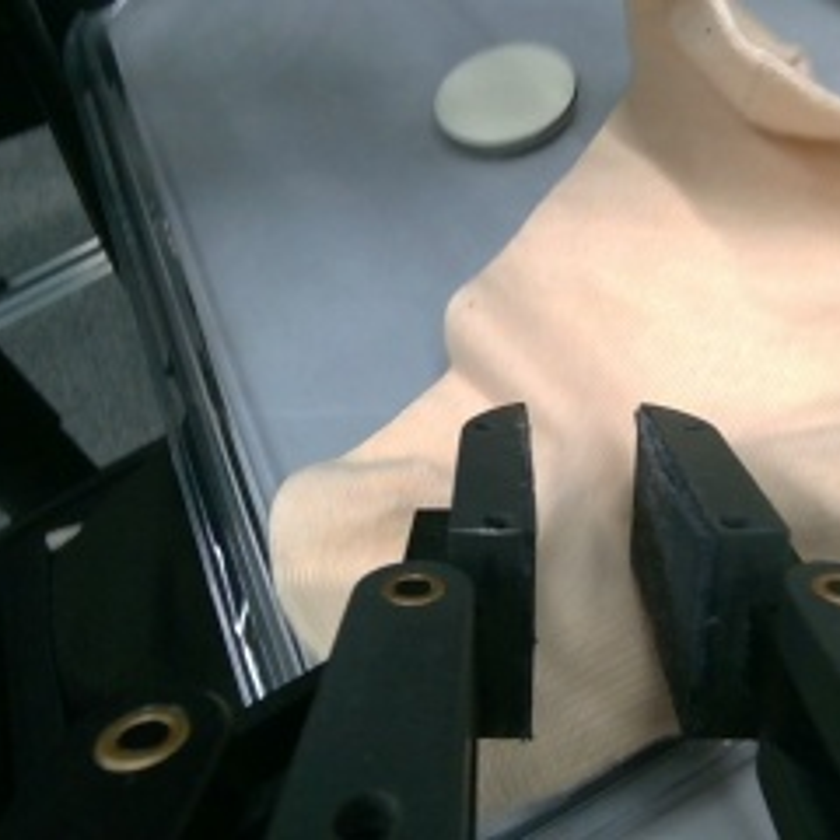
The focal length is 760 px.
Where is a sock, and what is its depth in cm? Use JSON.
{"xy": [722, 264], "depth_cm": 12.8}
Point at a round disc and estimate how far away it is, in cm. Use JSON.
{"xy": [505, 96], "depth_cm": 18.7}
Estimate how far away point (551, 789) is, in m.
0.092
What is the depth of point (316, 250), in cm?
18.0
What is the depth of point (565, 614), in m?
0.095
